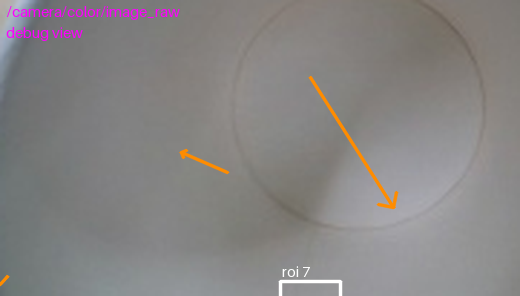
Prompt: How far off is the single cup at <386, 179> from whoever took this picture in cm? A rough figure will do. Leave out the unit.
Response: 10

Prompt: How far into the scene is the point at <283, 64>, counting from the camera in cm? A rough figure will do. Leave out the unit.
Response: 10

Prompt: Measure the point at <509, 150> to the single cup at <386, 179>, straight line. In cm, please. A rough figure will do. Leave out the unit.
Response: 2

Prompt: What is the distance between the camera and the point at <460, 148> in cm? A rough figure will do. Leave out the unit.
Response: 10

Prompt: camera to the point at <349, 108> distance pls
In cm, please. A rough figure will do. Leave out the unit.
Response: 10

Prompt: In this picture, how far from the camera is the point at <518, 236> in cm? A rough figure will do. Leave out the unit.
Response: 8

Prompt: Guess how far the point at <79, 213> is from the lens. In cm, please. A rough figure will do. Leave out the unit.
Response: 8

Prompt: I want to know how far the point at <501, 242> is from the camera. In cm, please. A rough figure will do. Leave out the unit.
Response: 9

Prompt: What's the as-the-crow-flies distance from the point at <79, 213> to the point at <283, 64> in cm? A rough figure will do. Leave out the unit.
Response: 4

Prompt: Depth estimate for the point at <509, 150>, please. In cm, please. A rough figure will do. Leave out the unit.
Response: 9

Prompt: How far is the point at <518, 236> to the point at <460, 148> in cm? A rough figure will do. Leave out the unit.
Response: 2

